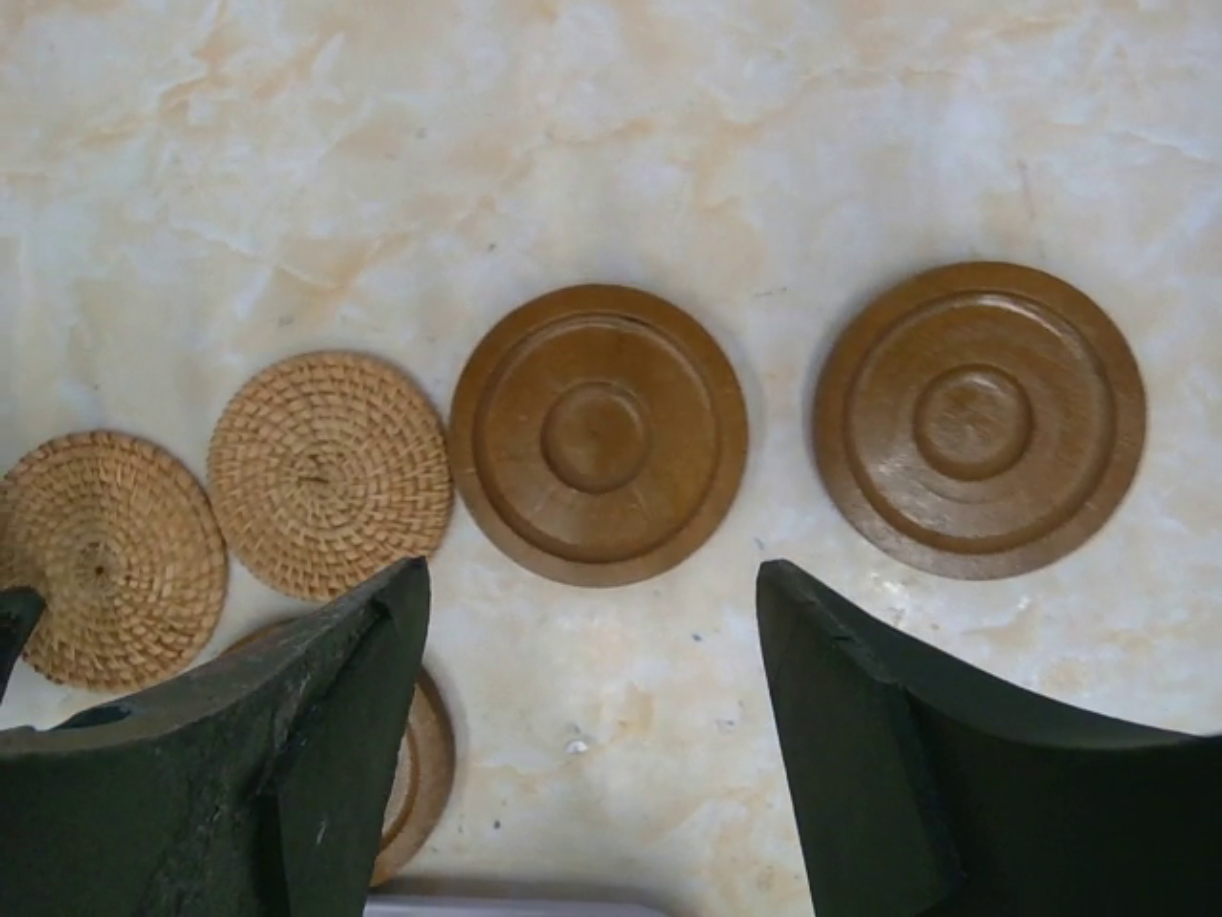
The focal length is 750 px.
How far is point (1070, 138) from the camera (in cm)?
25.7
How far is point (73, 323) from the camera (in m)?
0.300
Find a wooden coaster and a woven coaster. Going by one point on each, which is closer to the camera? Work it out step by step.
Wooden coaster: at (982, 396), depth ≈ 25.9 cm
Woven coaster: at (329, 472), depth ≈ 28.7 cm
Depths: 25.9 < 28.7
Closer: wooden coaster
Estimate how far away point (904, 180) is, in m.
0.264
